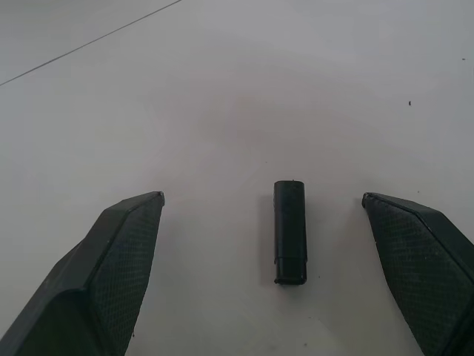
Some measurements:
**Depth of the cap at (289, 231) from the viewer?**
Approx. 0.093 m

